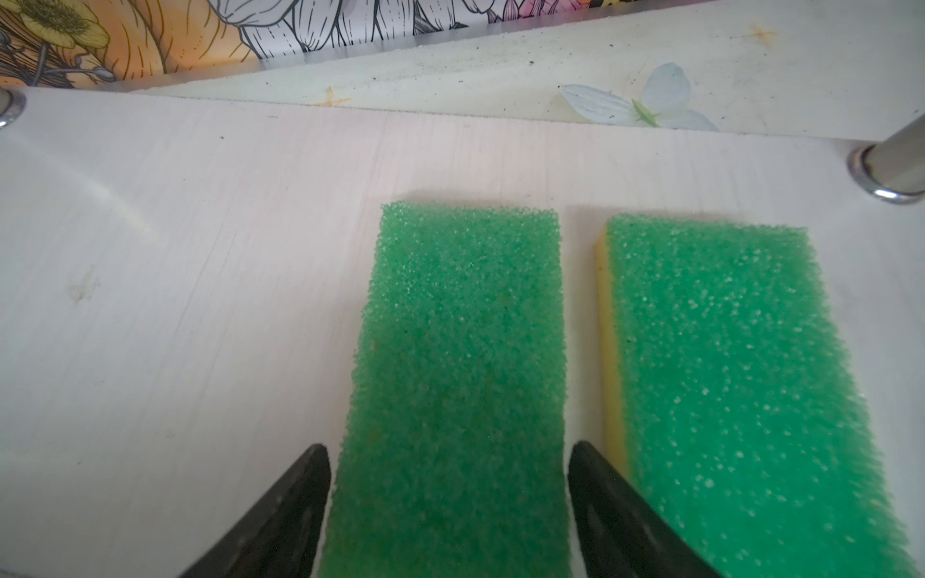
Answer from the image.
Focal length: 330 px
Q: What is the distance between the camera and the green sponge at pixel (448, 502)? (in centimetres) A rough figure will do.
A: 9 cm
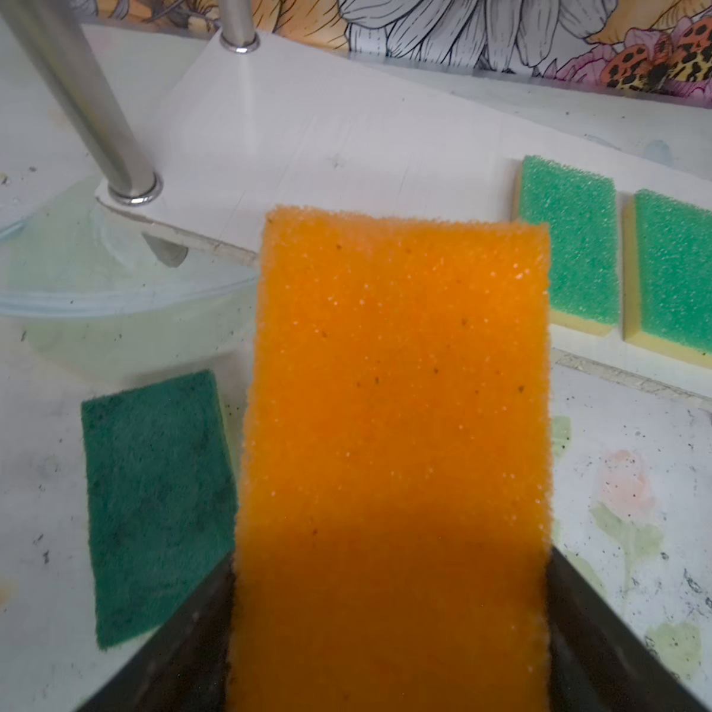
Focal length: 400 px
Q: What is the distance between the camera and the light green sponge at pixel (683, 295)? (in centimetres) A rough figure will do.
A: 26 cm
